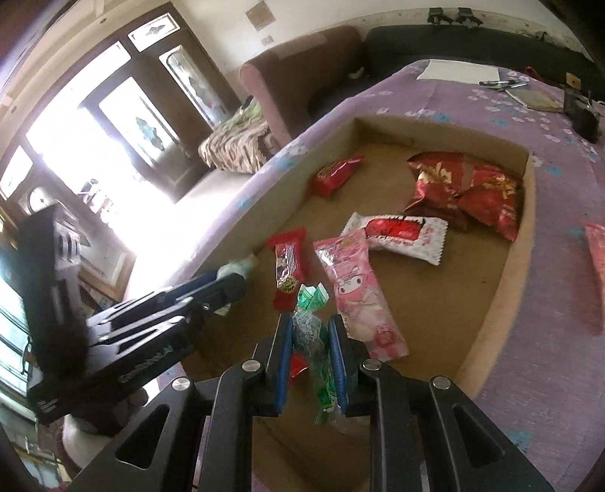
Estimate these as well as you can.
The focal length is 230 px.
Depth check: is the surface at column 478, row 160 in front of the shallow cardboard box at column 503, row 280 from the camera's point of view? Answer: Nope.
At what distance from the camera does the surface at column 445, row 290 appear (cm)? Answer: Approx. 13.1 centimeters.
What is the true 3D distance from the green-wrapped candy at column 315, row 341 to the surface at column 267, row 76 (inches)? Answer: Approx. 51.1 inches.
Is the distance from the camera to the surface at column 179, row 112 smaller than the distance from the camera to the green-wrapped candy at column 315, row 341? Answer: Nope.
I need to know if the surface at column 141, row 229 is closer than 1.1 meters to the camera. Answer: Nope.
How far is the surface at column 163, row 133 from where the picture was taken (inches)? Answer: Approx. 83.7 inches.
